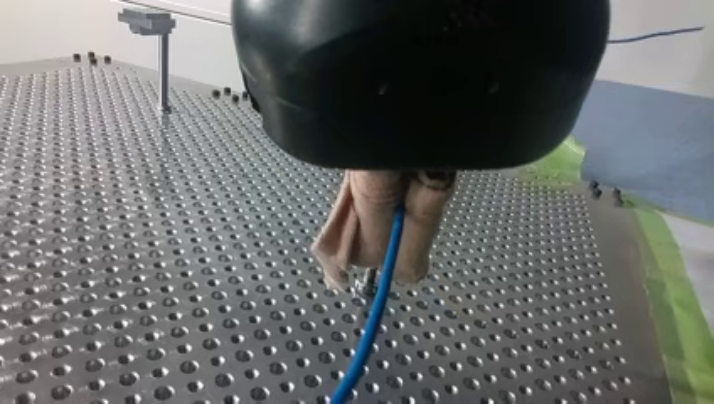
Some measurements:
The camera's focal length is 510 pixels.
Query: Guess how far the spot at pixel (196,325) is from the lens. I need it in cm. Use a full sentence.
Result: Relative to the camera, the spot at pixel (196,325) sits at a depth of 29.3 cm.
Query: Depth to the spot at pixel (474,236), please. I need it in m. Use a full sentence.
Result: The spot at pixel (474,236) lies at roughly 0.466 m from the camera.
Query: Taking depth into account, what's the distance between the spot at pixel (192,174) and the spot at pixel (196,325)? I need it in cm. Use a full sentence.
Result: Going straight from the spot at pixel (192,174) to the spot at pixel (196,325) covers 21.9 cm.
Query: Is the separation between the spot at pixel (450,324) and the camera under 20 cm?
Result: No.
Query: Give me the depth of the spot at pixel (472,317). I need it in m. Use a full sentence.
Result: The z-distance from the camera to the spot at pixel (472,317) is 0.348 m.
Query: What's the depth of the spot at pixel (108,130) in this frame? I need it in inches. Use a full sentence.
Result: The depth of the spot at pixel (108,130) is 21.2 in.
